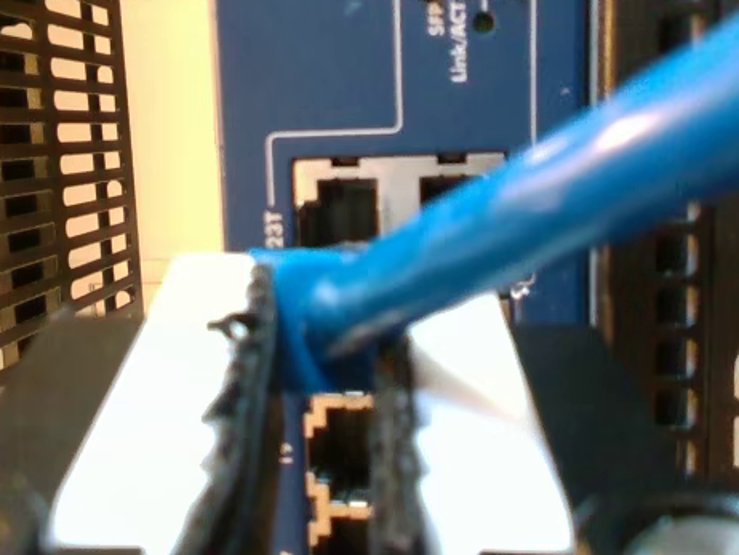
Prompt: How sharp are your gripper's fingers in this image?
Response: They are blurry and out of focus.

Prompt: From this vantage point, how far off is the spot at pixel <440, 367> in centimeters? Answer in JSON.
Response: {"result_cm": 8.7}

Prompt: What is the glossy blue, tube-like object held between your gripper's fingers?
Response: A blue cable

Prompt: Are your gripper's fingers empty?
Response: No, they are holding something.

